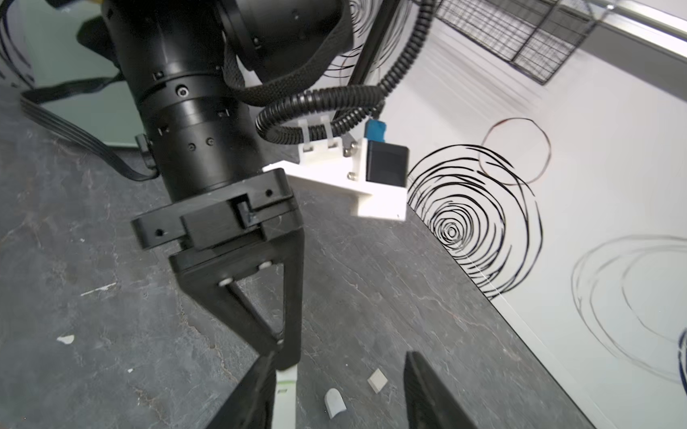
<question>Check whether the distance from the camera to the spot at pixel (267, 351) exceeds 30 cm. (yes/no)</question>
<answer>No.</answer>
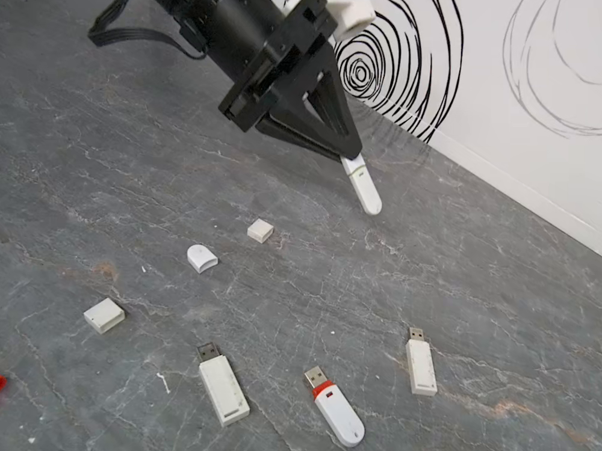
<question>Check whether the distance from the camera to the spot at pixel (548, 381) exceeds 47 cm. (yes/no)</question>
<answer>No.</answer>
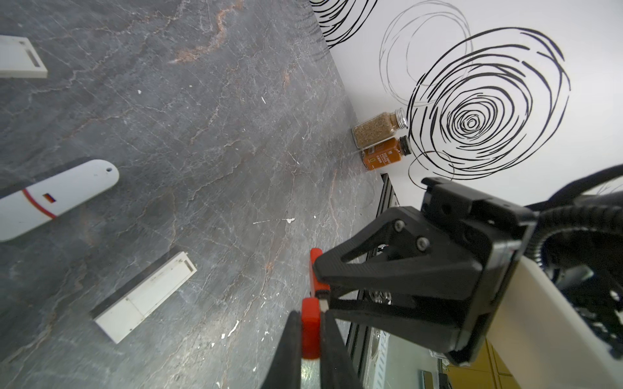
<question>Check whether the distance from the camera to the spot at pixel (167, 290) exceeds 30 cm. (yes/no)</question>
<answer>No.</answer>
